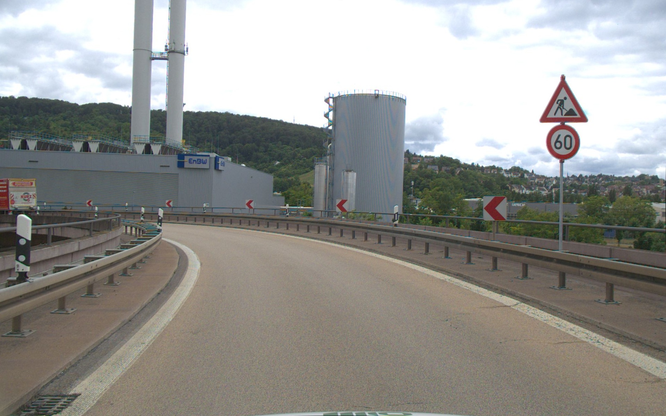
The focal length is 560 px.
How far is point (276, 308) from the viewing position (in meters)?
8.53

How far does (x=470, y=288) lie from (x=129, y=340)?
6.02 meters

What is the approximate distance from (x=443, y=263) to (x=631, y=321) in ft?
22.0

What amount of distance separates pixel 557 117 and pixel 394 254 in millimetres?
7460

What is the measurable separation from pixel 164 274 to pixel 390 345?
7386 millimetres

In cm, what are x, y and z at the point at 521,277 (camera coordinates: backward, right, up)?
(-1080, 354, -133)

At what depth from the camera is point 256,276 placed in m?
12.3

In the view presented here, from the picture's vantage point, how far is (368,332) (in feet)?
22.4

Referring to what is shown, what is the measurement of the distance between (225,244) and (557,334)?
1717 cm

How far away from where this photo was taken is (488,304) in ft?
28.0

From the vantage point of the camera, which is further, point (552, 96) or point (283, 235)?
point (283, 235)

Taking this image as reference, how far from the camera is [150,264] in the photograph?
45.7ft

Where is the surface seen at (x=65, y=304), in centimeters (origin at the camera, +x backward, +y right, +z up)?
(-755, -368, -129)

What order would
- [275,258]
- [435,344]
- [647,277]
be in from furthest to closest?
[275,258] > [647,277] > [435,344]

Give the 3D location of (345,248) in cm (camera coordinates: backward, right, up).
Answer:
(-1903, 24, -143)

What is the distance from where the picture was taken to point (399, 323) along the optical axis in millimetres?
7327

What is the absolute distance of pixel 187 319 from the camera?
25.3 ft

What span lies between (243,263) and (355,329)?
8.45m

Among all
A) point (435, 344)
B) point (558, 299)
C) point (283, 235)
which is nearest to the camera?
point (435, 344)

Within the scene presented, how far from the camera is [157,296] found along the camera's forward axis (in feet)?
31.5

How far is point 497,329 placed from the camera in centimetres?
687

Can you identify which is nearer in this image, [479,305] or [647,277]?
[647,277]

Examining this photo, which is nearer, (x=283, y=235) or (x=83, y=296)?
(x=83, y=296)
